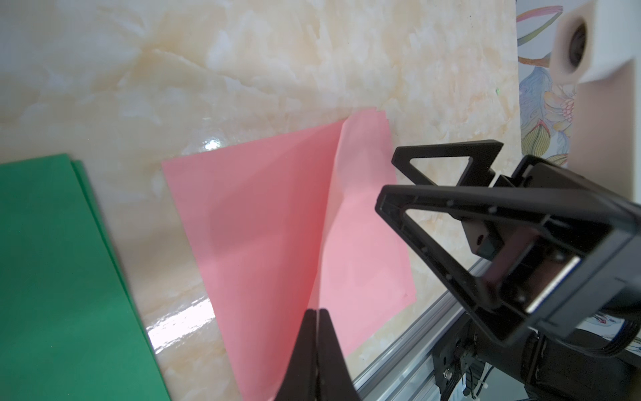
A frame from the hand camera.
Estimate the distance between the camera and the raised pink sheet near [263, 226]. around 15.9 centimeters
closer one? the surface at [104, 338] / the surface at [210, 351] the surface at [104, 338]
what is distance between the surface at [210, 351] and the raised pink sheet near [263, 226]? around 8.2 centimeters
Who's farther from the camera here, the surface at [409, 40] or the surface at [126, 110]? the surface at [409, 40]
